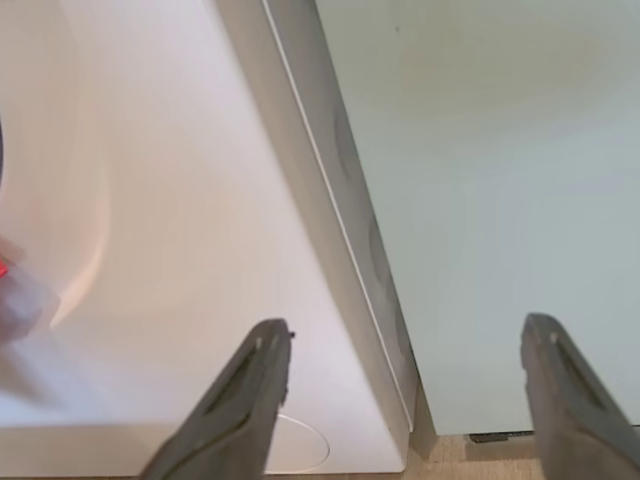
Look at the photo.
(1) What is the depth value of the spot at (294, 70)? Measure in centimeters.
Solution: 26.2
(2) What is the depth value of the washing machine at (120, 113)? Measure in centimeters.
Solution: 27.9
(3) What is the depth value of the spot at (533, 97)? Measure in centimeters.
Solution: 24.2
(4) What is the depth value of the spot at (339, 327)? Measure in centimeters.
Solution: 36.1
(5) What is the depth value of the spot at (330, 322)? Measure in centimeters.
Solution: 35.9
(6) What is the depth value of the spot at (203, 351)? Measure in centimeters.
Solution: 40.5
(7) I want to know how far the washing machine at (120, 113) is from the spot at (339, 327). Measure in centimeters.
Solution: 17.5
